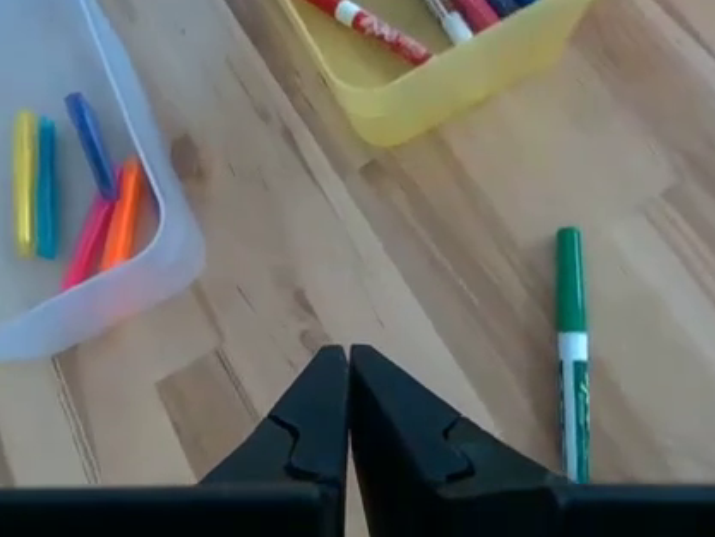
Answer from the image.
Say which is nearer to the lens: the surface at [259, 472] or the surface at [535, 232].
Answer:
the surface at [259, 472]
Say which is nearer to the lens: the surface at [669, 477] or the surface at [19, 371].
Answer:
the surface at [669, 477]
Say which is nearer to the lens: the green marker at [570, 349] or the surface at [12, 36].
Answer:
the green marker at [570, 349]
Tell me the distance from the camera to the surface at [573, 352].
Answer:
24.1 centimetres
